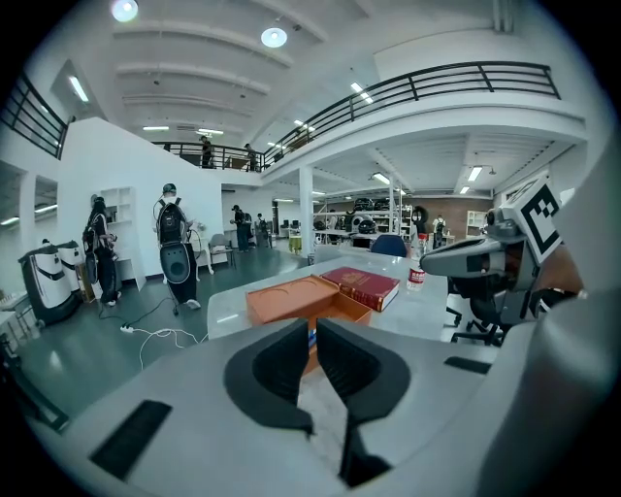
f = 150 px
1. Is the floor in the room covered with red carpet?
No, the floor is a smooth dark green.
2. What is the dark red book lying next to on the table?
An open orange-brown box
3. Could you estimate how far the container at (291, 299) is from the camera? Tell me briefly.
Approximately 1.3 ft.
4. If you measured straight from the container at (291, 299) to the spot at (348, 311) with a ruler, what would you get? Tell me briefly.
Estimated: 0.5 ft.
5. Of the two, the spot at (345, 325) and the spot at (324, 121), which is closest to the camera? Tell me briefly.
I'd say the spot at (345, 325).
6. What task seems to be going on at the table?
A robot handling an open box
